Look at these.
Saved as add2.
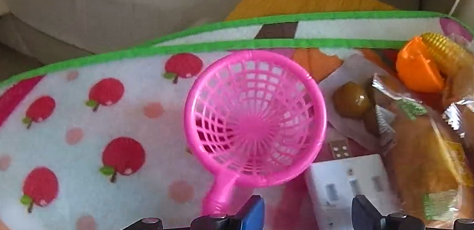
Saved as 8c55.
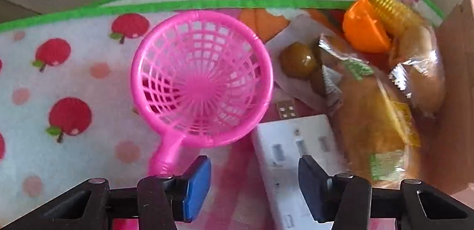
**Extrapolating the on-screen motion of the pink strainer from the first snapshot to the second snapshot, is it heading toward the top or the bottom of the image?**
The top.

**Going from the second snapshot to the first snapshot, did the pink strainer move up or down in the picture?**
Down.

